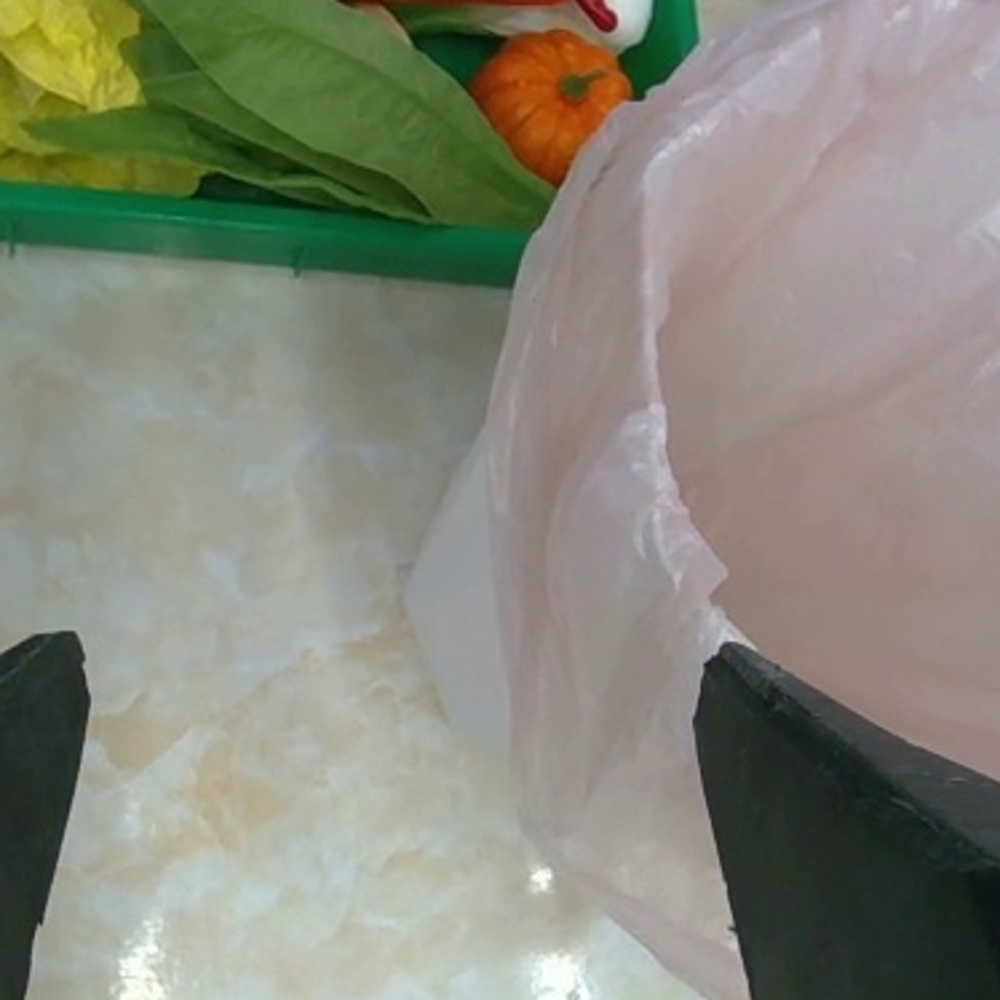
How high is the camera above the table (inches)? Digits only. 19.1
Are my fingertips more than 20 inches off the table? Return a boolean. False.
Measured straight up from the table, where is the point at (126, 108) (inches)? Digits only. 3.4
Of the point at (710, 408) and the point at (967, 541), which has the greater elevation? point at (967, 541)
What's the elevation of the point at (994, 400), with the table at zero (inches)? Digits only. 8.7
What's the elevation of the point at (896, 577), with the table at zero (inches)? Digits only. 7.1
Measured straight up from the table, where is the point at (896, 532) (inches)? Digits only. 7.3
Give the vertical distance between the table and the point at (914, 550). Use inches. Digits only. 7.4
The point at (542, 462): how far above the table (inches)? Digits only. 10.1
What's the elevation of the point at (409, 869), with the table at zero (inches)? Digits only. 0.0
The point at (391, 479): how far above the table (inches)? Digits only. 0.0
